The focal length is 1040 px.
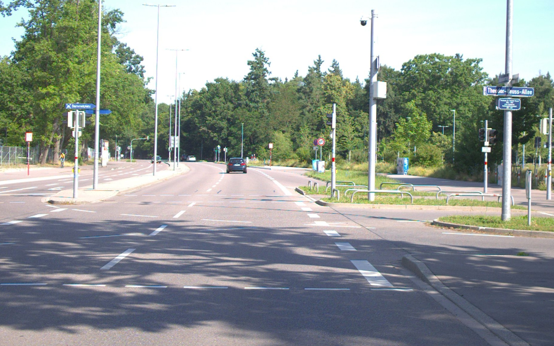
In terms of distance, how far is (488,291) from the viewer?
465 inches

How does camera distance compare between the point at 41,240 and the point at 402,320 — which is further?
the point at 41,240

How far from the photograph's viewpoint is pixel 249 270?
1405 centimetres

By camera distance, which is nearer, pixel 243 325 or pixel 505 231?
pixel 243 325

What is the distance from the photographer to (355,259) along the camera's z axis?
616 inches

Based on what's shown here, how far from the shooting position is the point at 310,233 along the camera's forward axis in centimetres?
2056

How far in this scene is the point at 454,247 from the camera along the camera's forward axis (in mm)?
18244

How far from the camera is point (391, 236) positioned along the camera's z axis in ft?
65.6

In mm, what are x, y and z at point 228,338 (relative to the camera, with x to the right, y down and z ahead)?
(-409, 1380, 8729)

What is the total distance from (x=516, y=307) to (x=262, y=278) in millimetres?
3538

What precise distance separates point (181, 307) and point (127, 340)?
192 cm

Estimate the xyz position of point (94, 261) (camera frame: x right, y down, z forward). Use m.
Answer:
(-2.59, 1.24, 14.77)

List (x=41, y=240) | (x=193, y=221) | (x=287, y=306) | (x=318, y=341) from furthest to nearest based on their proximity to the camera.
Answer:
(x=193, y=221), (x=41, y=240), (x=287, y=306), (x=318, y=341)

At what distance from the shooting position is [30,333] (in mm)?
8821

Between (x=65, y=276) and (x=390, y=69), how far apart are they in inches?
842

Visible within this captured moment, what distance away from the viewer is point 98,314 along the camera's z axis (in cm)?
994

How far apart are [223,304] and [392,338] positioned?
237 centimetres

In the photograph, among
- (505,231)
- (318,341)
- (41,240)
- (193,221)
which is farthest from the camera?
(193,221)

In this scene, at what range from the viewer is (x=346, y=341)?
28.4ft

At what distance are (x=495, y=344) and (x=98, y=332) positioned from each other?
337cm

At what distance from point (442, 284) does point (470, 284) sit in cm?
34

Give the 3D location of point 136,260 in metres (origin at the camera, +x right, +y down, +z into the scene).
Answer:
(-2.01, 1.24, 14.87)

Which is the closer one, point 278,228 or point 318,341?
point 318,341
